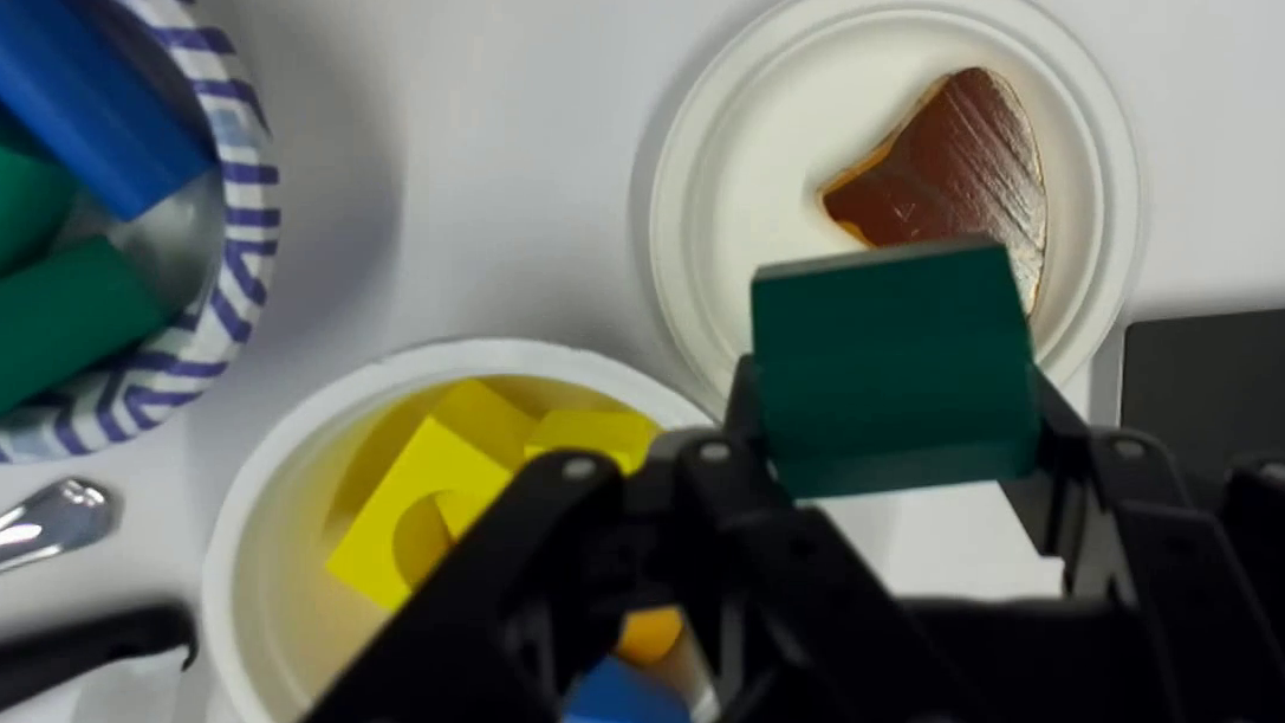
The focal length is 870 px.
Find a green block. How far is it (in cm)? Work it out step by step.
Pixel: (896, 361)
Edge pixels: (756, 383), (1033, 355)
Apparent span = √((1033 - 756)² + (383 - 355)²) = 278 px
Actual span ≈ 4.4 cm
Distance = focal length · actual span / apparent span = 870 · 4.4 / 278 = 13.8 cm
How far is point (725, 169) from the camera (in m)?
0.270
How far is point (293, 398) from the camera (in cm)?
28.0
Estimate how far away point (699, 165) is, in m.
0.262
